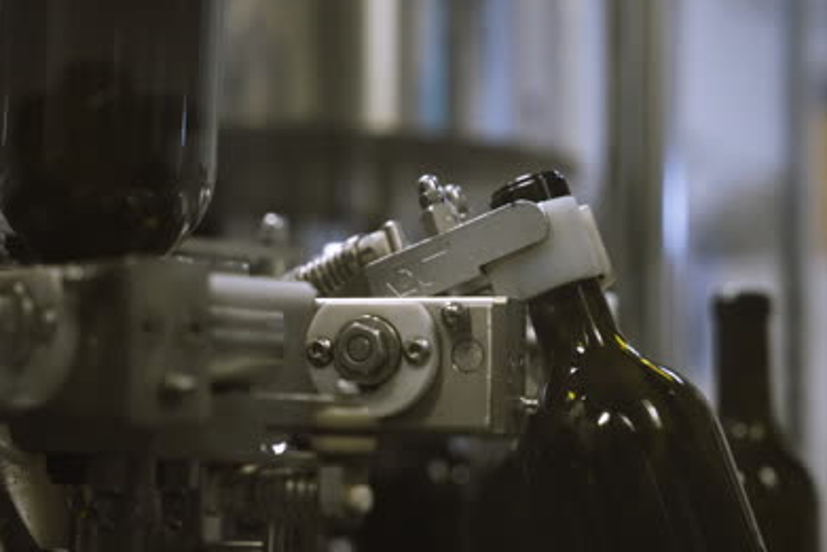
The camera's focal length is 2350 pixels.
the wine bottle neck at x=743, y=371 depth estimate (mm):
1194
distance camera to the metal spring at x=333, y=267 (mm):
933
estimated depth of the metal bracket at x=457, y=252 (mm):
905
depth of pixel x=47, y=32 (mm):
846
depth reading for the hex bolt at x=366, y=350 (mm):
882
